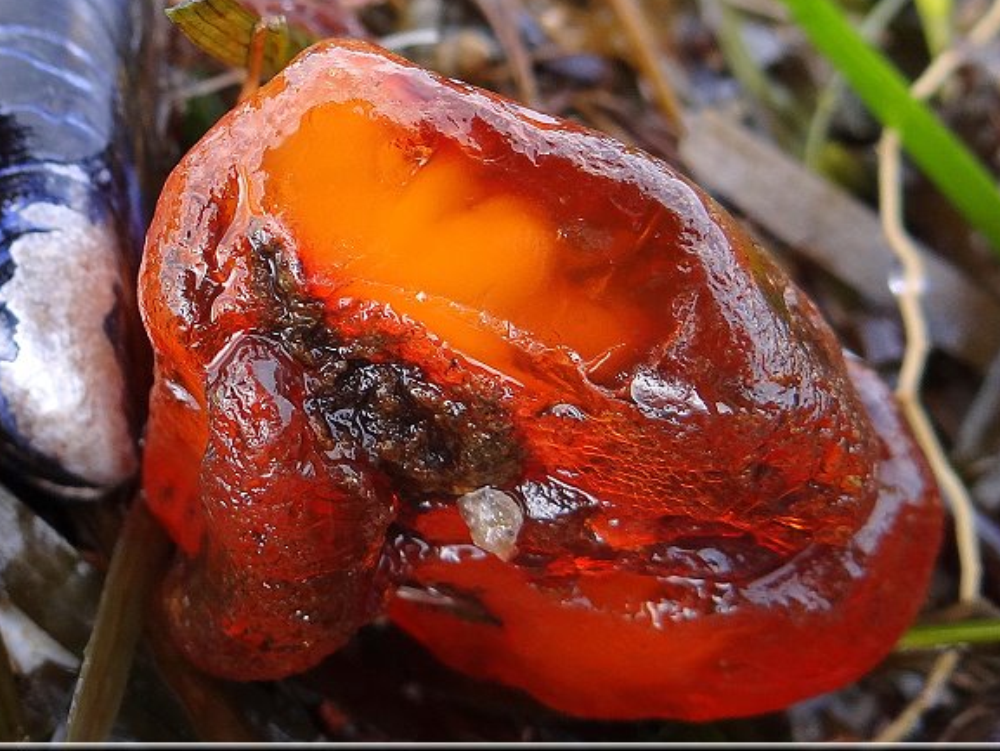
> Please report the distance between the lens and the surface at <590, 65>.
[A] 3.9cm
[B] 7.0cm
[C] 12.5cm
[C]
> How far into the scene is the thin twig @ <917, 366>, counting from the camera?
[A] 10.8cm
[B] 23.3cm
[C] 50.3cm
[A]
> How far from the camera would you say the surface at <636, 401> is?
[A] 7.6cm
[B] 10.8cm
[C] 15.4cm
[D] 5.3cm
[A]
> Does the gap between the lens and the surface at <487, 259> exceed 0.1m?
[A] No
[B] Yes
[A]
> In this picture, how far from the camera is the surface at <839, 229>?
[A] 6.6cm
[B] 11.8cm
[B]
